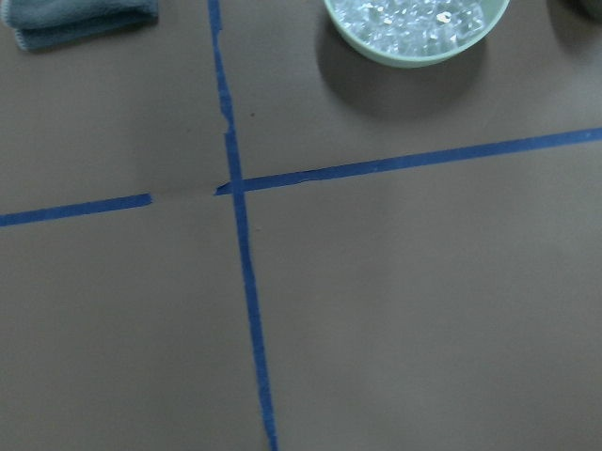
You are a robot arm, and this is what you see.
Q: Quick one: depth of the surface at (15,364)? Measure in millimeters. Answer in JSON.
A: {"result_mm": 359}
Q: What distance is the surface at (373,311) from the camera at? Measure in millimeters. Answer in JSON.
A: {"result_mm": 346}
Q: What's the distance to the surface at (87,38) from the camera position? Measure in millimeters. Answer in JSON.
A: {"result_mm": 367}
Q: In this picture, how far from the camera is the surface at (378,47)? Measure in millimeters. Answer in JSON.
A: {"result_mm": 317}
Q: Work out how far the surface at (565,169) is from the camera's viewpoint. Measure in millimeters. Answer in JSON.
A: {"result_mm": 343}
